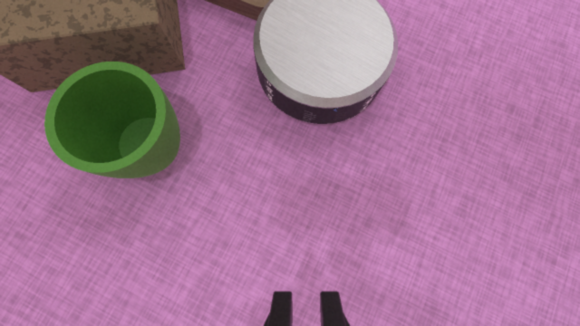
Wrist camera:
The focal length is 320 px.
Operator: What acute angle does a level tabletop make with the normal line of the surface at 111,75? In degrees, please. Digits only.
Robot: 1
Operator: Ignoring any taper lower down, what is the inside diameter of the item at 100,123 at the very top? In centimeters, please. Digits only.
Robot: 4.8
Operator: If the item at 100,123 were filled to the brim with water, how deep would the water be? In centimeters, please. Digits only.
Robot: 4.6
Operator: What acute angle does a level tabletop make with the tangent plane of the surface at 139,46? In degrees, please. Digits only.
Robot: 90
